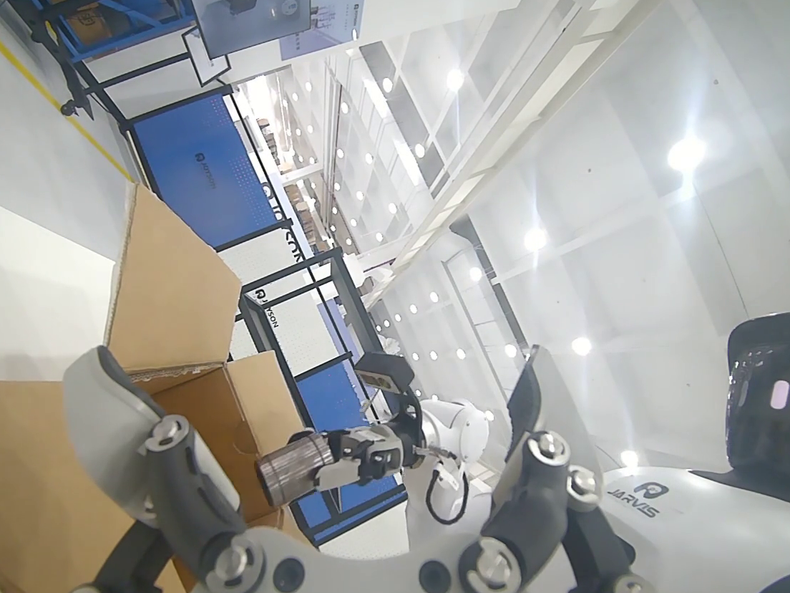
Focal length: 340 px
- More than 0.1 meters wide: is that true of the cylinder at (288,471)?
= No.
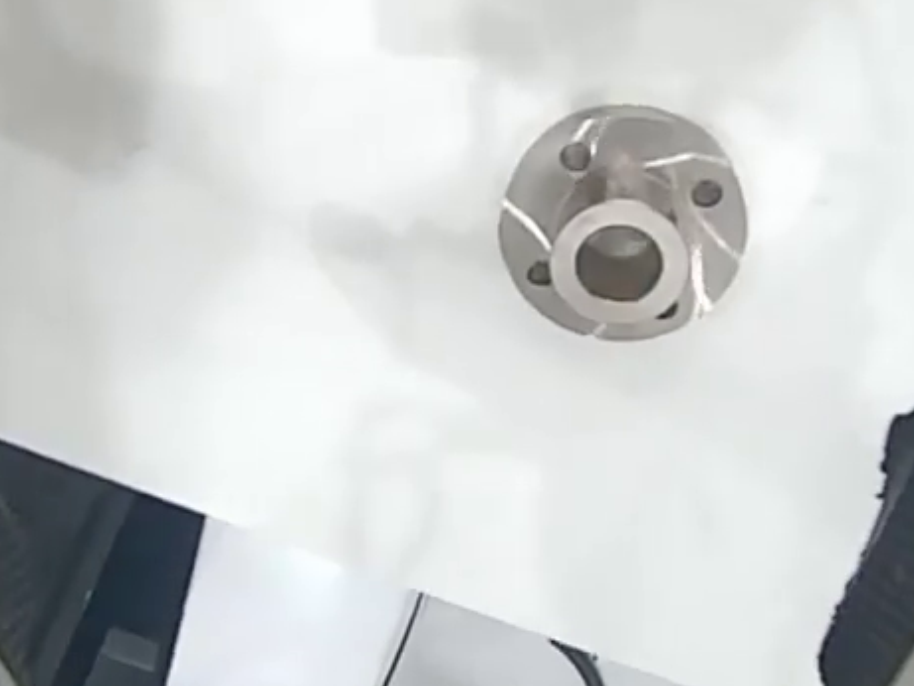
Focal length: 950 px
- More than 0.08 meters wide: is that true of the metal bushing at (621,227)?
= No.
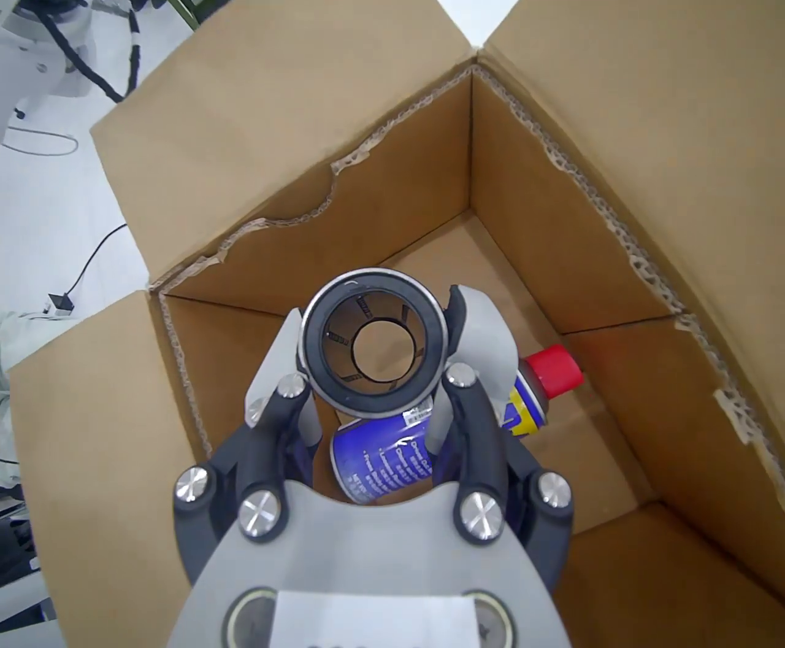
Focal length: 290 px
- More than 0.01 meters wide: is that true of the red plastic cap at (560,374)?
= Yes.
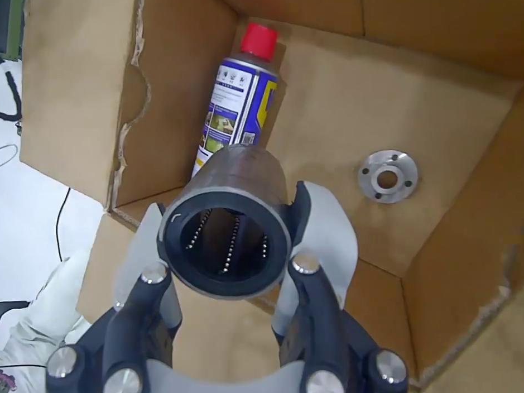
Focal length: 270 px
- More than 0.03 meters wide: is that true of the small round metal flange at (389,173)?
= Yes.
